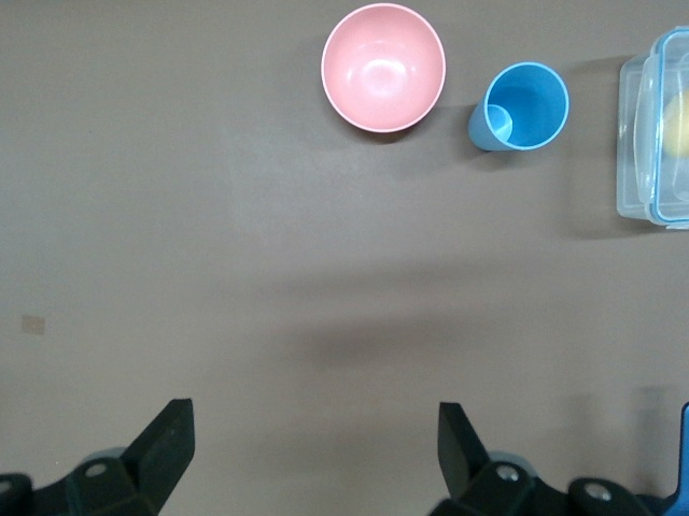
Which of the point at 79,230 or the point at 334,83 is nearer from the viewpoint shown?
the point at 334,83

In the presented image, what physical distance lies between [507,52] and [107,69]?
0.481 m

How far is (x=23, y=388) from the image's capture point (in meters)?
0.546

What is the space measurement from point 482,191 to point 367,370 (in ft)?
0.885

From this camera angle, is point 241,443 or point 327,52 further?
point 241,443

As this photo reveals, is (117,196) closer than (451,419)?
No

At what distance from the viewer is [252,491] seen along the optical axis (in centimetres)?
56.4

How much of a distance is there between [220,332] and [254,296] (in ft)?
0.218

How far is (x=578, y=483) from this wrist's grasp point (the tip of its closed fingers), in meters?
0.092

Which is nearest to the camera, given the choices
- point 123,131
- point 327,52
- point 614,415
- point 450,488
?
point 450,488

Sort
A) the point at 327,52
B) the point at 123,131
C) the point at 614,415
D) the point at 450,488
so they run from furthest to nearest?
the point at 614,415 → the point at 123,131 → the point at 327,52 → the point at 450,488

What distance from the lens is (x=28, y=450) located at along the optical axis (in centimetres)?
55.7

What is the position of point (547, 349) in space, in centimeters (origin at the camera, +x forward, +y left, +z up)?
(53.9, -26.1, -11.8)

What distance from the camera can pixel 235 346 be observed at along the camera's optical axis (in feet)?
1.766

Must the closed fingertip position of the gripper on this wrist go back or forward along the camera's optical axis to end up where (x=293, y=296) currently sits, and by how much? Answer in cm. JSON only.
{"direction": "forward", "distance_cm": 36.6}

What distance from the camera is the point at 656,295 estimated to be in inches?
20.90

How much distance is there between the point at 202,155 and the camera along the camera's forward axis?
1.670ft

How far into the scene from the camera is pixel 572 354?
1.772ft

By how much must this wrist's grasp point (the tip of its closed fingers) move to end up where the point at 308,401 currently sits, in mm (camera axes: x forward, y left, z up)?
(384, 40, -127)

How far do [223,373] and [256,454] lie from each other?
0.396 ft

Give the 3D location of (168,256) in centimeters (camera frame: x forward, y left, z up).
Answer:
(52.4, 22.6, 0.4)

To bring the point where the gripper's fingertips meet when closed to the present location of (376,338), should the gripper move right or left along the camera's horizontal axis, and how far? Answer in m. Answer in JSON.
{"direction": "right", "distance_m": 0.048}

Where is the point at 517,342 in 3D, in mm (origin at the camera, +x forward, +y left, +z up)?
(538, -220, -107)

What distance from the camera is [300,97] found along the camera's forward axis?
50.1 cm

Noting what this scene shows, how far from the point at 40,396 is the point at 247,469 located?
0.953 feet

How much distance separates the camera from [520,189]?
51.5 cm

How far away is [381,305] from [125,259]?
1.083 ft
